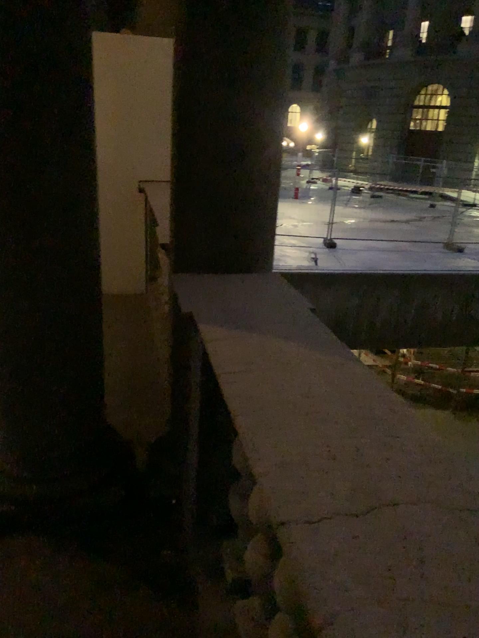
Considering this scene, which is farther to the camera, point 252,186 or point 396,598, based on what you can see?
point 252,186

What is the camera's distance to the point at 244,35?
1683 mm

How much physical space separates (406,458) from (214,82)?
1364mm

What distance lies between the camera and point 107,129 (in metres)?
4.31

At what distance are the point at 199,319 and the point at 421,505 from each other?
79 centimetres

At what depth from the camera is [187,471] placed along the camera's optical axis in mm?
2072

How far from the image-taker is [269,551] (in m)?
1.18

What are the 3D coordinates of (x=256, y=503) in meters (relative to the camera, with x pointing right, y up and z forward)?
(0.04, -0.44, 1.21)

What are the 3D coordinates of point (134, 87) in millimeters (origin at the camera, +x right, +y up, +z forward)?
(-830, 1799, 4230)

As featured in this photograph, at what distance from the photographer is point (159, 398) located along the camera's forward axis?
9.80ft

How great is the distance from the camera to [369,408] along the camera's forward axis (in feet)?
3.23

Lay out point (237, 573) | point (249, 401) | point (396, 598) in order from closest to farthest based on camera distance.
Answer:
point (396, 598) → point (249, 401) → point (237, 573)

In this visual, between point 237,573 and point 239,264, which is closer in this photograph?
point 237,573

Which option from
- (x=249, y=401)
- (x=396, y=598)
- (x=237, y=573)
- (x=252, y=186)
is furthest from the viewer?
(x=252, y=186)

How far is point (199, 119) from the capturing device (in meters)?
1.77

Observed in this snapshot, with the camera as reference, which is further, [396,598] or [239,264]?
[239,264]

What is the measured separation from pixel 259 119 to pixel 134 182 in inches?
112

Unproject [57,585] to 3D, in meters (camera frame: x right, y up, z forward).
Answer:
(-0.61, -0.92, 1.77)

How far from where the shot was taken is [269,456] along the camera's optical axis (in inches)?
32.8

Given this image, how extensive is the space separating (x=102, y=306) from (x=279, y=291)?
2.93 m

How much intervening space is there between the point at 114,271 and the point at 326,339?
3574 mm

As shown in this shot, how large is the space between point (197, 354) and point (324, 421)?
103 cm

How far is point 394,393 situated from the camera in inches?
43.5
